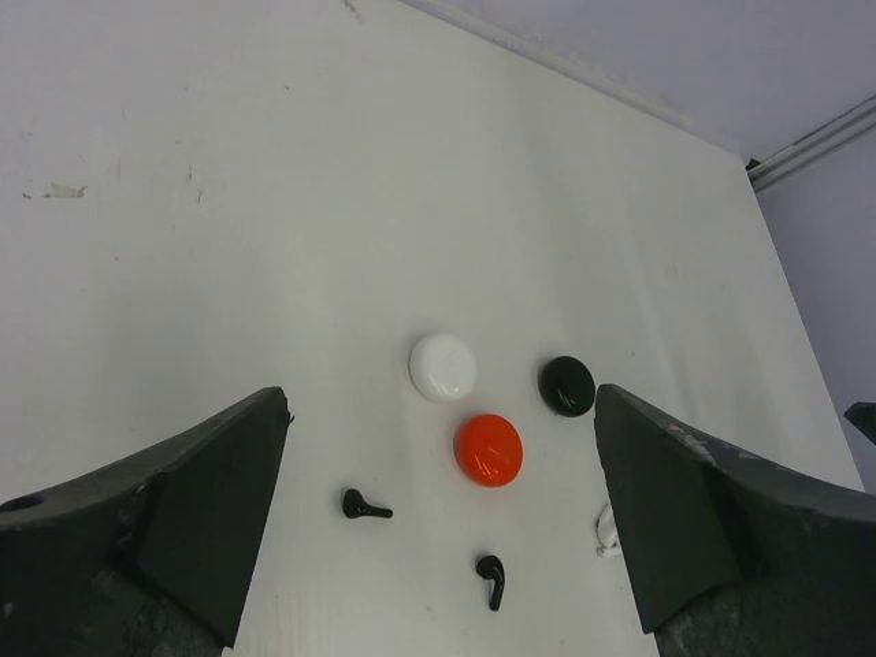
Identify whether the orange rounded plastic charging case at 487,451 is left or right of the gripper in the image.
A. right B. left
A

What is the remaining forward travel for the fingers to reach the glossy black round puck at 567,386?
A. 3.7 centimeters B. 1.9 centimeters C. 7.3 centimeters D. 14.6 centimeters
D

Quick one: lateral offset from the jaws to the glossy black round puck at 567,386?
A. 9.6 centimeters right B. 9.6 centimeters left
A

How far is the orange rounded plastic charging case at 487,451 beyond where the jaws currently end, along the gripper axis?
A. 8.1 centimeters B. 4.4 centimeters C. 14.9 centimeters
A

